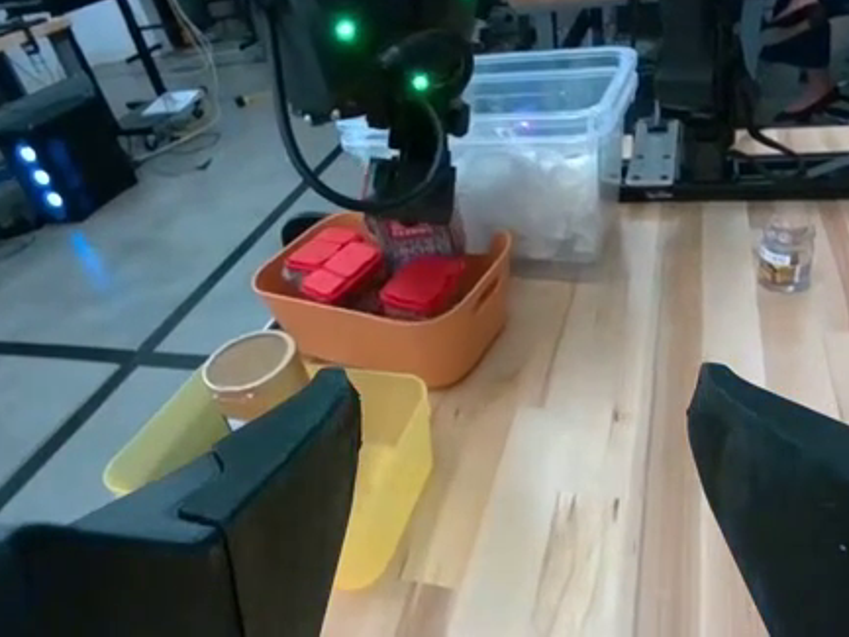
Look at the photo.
Shift the hand to face the yellow tray at (187,428): how much over and up or down? In inches, please. Roughly is fine. Number only. Count right and down as positive.
[-8, +8]

Can you see if the orange tray at (430,349) is left of the fingertips? Reply YES or NO.
YES

Measured only along the gripper's pointing direction, how far away from the fingertips is the lid at (422,285)? In inches, please. Roughly is fine. Number only.
15

how far is the lid at (422,285) off the gripper centerline, left or right? In inches, please. Roughly is fine. Number only. Count right as positive.
-2

In gripper-forward terms, how far away is the orange tray at (430,349) from the tips? In inches, please. Roughly is fine. Number only.
14

